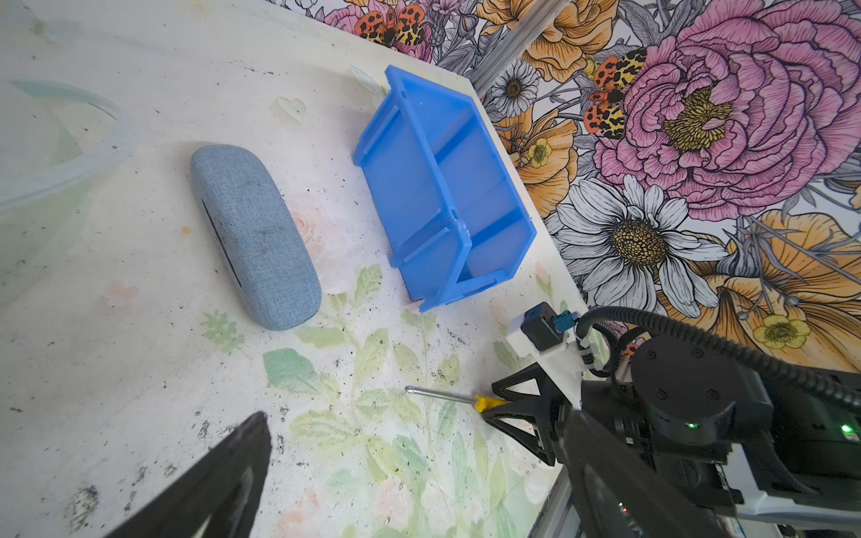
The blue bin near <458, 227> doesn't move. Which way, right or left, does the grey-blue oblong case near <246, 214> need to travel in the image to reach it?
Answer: right
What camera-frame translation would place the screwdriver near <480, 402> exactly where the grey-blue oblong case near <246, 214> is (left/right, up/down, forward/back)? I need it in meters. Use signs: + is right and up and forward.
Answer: (-0.213, +0.193, -0.109)
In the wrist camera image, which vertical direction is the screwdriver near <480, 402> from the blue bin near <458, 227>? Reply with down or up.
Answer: down
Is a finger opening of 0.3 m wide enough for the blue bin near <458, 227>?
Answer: yes
